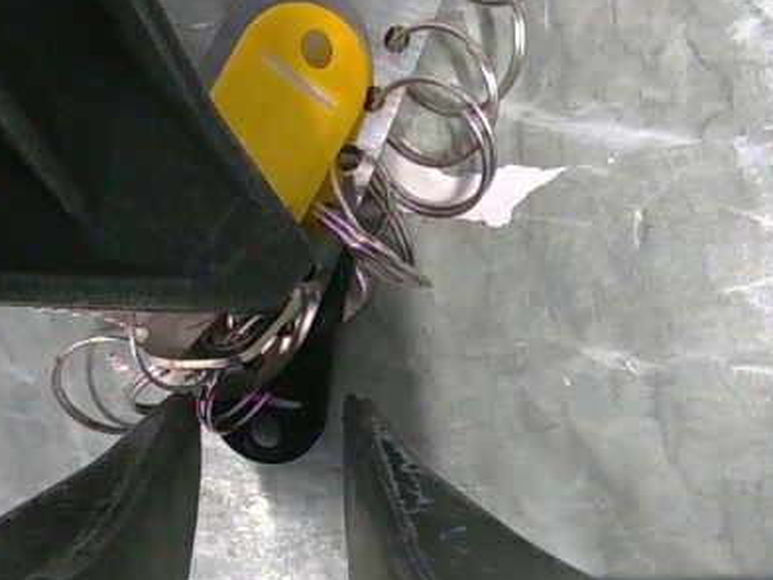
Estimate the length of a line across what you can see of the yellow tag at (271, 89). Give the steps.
True span: about 2.2 cm
Edge pixels: (227, 63), (351, 137)
Span in the image = sqrt((351 - 227)^2 + (137 - 63)^2) = 144 px
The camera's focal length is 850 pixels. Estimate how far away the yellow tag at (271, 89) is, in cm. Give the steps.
Depth = focal length * true span / span in the image = 850 * 2.2 / 144 = 13.0 cm
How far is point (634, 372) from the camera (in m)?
0.141
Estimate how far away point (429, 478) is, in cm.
10.3
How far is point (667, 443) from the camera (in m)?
0.141
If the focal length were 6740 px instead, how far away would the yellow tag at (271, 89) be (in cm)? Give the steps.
Depth = focal length * true span / span in the image = 6740 * 2.2 / 144 = 103.0 cm
